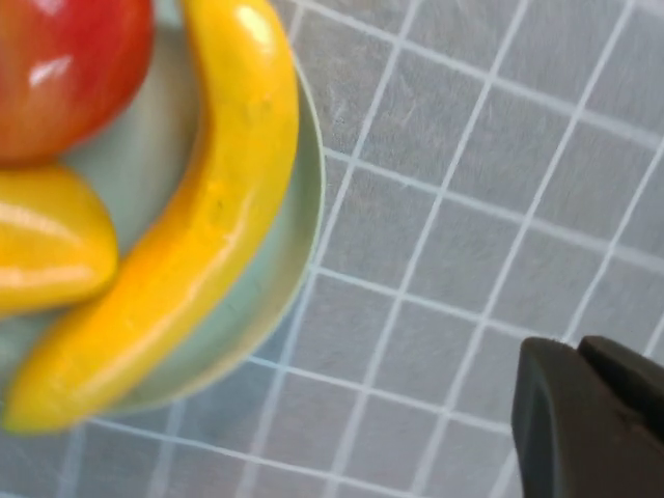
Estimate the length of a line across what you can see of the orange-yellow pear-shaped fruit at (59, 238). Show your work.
True size ≈ 5.2 cm
Opposite edges: (59, 167), (59, 305)
Size in pixels = 305 - 167 = 138 px
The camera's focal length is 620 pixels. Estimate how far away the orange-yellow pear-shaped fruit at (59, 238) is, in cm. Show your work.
Depth = focal length × true size / size in pixels = 620 × 5.2 / 138 = 23.4 cm
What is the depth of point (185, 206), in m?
0.229
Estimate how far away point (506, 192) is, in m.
0.283
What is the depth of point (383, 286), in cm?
29.3
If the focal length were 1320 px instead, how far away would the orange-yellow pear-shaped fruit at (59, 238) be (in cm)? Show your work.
Depth = focal length × true size / size in pixels = 1320 × 5.2 / 138 = 49.7 cm
